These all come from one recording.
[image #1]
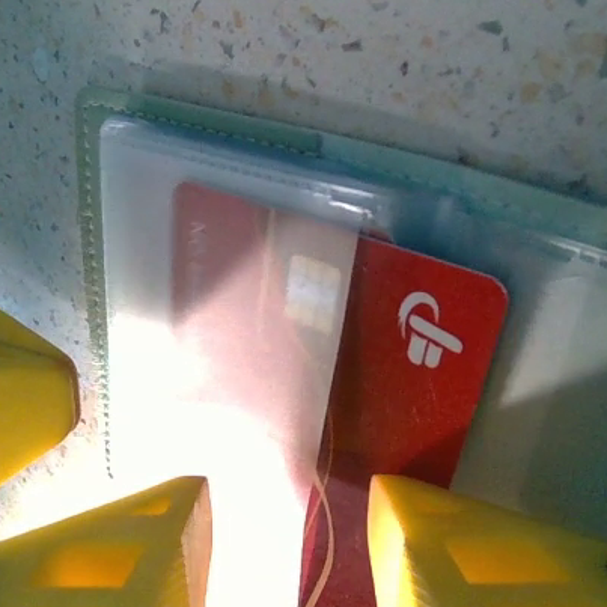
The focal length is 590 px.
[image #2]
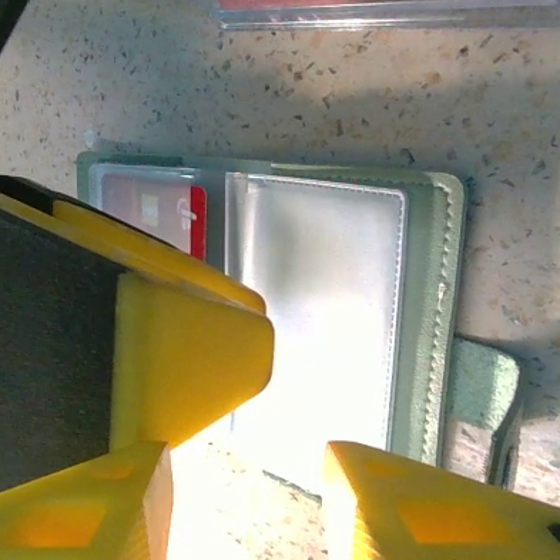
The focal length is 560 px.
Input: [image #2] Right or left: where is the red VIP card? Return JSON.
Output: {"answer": "left"}
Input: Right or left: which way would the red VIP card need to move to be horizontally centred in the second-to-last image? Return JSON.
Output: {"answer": "left"}
